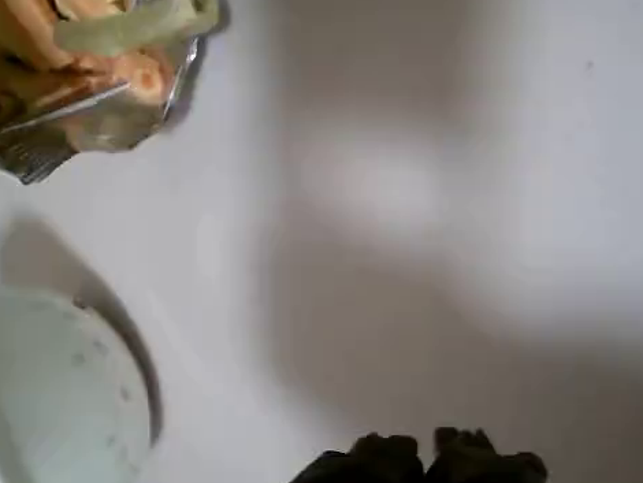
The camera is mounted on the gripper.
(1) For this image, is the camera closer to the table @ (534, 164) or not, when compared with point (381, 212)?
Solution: Yes
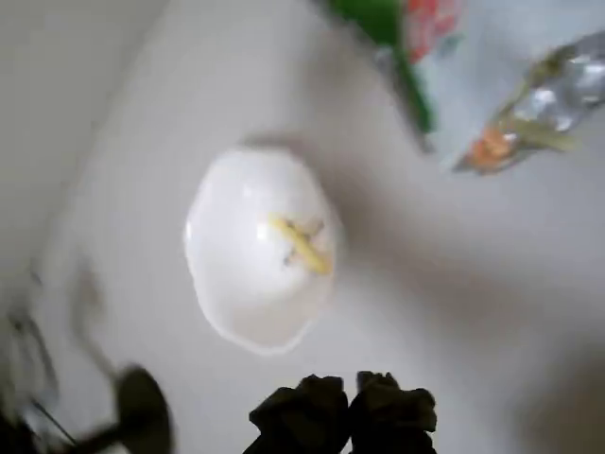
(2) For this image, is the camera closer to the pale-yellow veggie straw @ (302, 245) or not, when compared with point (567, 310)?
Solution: No
